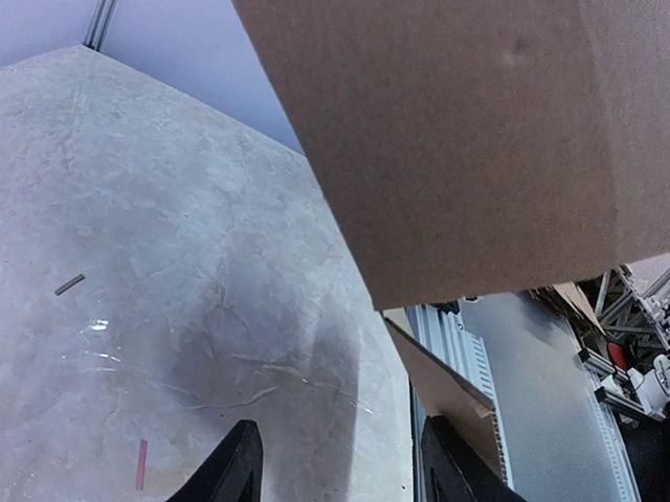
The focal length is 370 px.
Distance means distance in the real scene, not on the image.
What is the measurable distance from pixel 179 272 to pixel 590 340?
965 mm

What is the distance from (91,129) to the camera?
1.252 ft

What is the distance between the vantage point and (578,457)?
0.428 meters

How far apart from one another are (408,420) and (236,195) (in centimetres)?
33.2

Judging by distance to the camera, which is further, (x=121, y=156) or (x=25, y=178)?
(x=121, y=156)

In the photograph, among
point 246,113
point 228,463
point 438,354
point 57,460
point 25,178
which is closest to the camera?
point 228,463

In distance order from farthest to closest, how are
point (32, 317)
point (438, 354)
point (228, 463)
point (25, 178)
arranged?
point (438, 354), point (25, 178), point (32, 317), point (228, 463)

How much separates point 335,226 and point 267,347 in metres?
0.252

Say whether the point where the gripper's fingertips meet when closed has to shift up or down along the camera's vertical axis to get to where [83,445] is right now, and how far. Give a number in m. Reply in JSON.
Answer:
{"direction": "down", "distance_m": 0.071}

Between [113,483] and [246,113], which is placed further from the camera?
[246,113]

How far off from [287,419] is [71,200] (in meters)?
0.289

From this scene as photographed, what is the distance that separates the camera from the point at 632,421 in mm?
640

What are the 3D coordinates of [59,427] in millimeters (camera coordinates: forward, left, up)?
(170, 176, -112)

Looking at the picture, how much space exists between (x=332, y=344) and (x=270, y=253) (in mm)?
123

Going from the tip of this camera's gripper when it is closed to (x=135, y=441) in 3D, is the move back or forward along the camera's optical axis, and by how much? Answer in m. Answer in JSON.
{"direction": "forward", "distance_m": 0.102}

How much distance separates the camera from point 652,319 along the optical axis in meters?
2.294

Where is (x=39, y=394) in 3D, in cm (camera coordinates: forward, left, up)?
(17.5, 19.5, -9.4)

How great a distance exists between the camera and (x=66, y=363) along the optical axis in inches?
7.95

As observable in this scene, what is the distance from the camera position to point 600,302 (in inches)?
121.15

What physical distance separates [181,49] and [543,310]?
0.953m

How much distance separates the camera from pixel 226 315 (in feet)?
1.039

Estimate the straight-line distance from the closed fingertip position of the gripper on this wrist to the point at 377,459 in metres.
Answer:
0.234

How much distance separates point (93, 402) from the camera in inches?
7.75

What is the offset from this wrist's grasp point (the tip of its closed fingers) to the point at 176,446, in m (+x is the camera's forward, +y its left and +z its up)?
(0.116, 0.109, -0.081)

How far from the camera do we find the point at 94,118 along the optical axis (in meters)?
0.398

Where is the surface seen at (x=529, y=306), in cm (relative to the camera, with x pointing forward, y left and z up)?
(71.9, -41.6, -11.9)

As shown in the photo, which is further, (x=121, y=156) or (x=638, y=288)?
(x=638, y=288)
